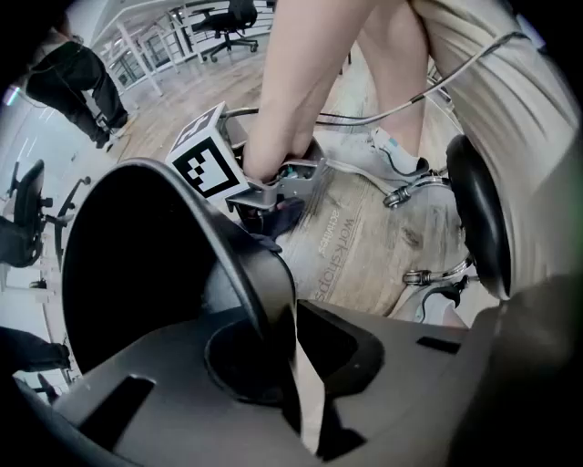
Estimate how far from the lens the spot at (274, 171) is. Looks like 14.3 centimetres.
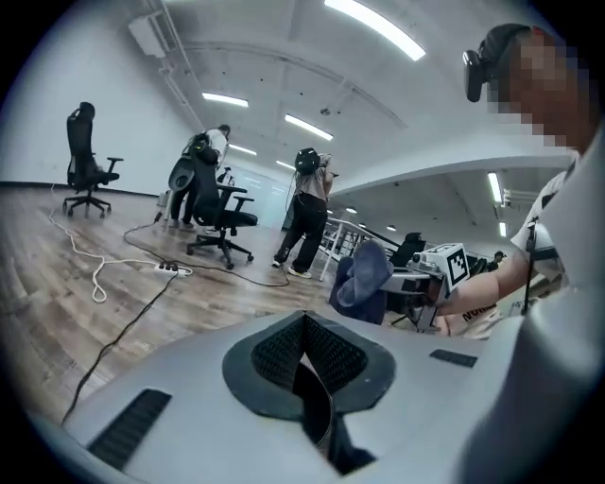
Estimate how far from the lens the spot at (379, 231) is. Looks like 469.1 centimetres.
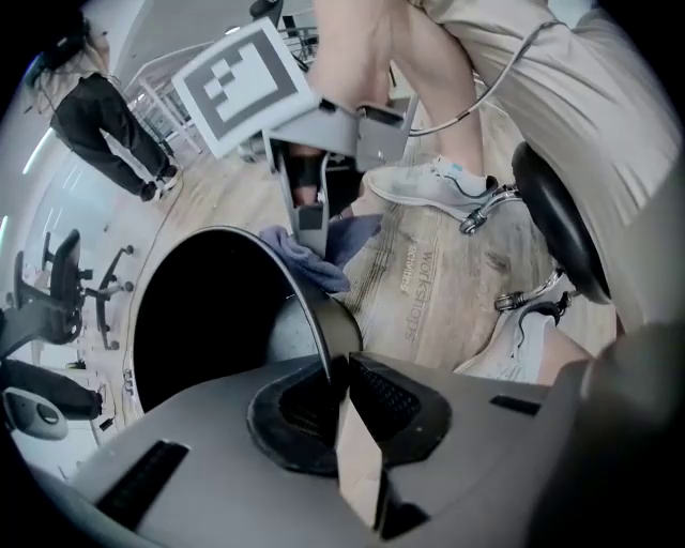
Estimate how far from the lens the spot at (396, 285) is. Looks like 32.3 centimetres.
